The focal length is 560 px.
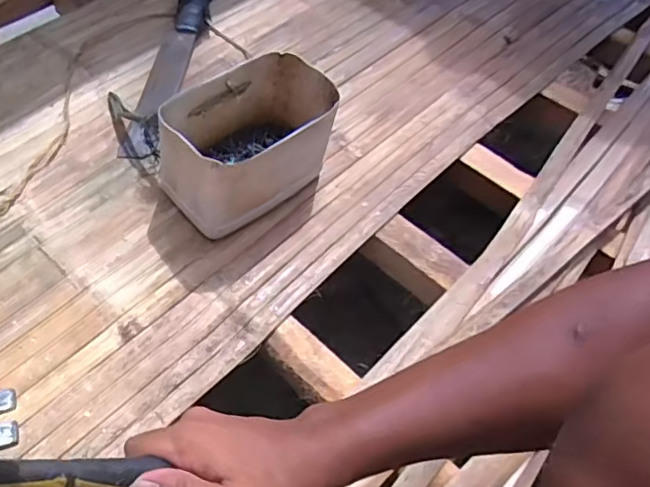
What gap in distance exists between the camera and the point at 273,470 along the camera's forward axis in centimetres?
33.6

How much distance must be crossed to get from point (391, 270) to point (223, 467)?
401 mm

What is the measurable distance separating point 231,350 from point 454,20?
67.7 cm

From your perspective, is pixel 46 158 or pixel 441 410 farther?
pixel 46 158

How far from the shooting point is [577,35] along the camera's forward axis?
980mm

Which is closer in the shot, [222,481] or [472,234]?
[222,481]

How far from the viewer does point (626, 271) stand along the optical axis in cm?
35.8

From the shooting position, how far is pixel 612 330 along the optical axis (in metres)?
0.336

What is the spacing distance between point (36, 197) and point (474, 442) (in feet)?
1.690

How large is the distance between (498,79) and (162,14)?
0.508 m

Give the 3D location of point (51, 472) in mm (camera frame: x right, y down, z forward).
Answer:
(-147, 124, 276)

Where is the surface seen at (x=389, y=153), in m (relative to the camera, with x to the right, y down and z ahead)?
(0.075, -0.114, 0.744)

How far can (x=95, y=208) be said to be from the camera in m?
0.613

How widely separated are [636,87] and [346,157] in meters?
0.477

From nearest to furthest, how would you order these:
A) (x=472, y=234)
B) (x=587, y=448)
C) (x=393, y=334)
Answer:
(x=587, y=448), (x=393, y=334), (x=472, y=234)

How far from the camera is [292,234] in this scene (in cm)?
64.6

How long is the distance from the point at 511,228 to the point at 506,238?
0.064 ft

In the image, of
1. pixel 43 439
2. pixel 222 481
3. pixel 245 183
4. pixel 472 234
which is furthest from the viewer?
pixel 472 234

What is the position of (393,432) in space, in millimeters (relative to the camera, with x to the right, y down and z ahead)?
(38, 114, 351)

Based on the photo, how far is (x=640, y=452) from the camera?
0.632 ft

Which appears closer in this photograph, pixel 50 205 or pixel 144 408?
pixel 144 408

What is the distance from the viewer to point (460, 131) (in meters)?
0.796

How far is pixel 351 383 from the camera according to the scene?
1.847 ft
